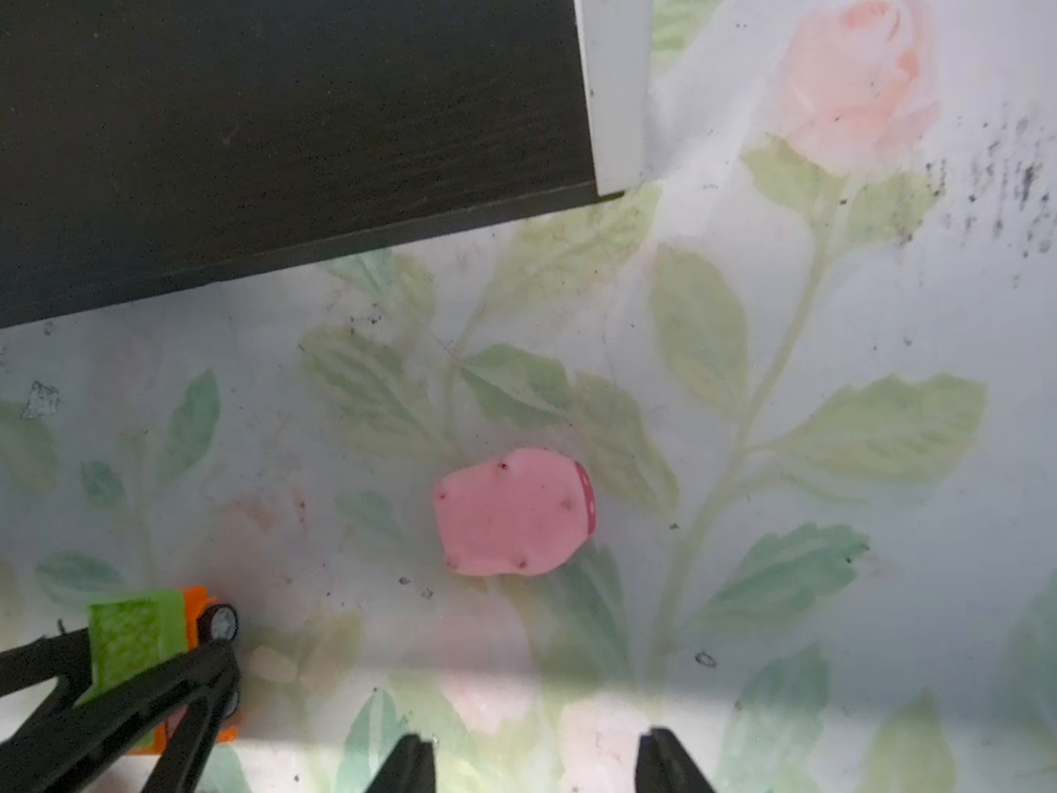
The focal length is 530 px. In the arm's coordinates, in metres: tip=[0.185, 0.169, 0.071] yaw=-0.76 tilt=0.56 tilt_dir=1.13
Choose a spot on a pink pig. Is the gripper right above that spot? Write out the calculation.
Pink pig: at (517, 507)
Going straight down, the gripper lands at: (564, 648)
Error right in the picture ≈ -0.009 m
Error up in the picture ≈ 0.040 m
Picture right, in the arm's axes = (cos(yaw), sin(yaw)) = (cos(-0.76), sin(-0.76)) = (0.725, -0.689)
Picture up, in the arm's axes = (-sin(yaw), cos(yaw)) = (0.689, 0.725)
Move = error right × picture right + error up × picture up = -0.009 × (0.725, -0.689) + 0.040 × (0.689, 0.725) = (0.021, 0.035) m
Target = tip + move = (0.185, 0.169) + (0.021, 0.035) = (0.206, 0.204) m
Distance to move = √(0.021² + 0.035²) = 0.041 m
Lined up (within 0.02 m)? 0.041 ≥ 0.02, so no
